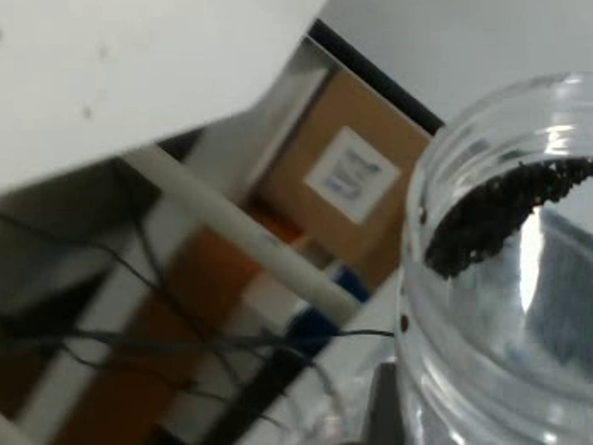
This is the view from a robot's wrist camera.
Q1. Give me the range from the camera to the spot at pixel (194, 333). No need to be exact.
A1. roughly 134 centimetres

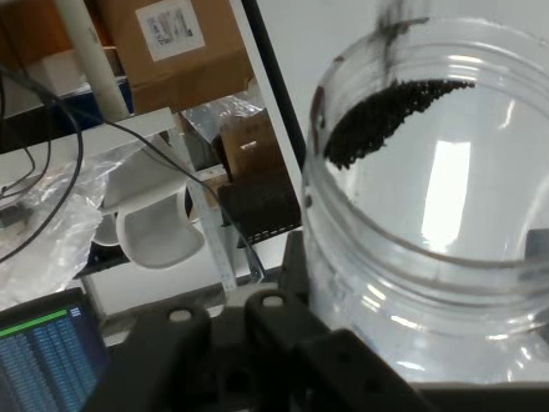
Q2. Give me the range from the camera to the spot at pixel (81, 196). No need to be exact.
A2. roughly 189 centimetres

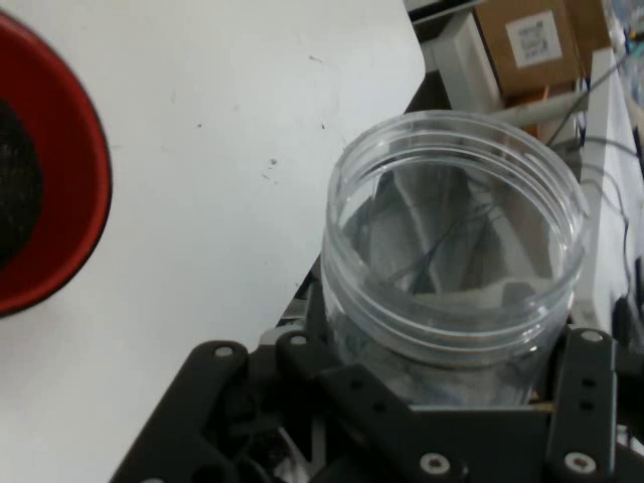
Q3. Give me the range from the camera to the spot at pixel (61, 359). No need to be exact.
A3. roughly 37 centimetres

